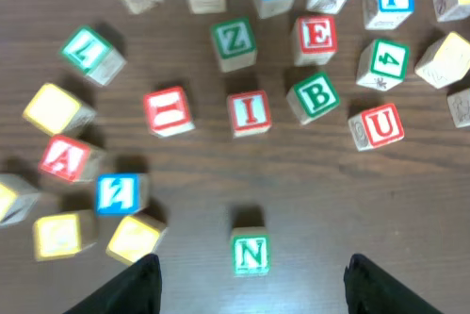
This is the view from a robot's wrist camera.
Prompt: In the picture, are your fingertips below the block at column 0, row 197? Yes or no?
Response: yes

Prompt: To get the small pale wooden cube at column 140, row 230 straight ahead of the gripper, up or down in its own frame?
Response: down

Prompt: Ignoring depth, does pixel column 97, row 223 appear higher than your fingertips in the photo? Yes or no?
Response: yes

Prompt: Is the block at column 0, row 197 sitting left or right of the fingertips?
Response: left

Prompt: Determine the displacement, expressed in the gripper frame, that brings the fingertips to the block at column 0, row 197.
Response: left 189 mm, down 52 mm, forward 123 mm

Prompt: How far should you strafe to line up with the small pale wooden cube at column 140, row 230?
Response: left 84 mm

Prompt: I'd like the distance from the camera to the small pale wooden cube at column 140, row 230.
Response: ~234 mm

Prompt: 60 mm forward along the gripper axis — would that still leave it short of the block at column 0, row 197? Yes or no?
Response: yes

